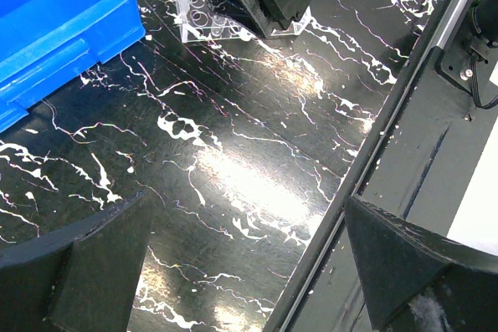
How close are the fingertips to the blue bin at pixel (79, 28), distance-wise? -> About 193 mm
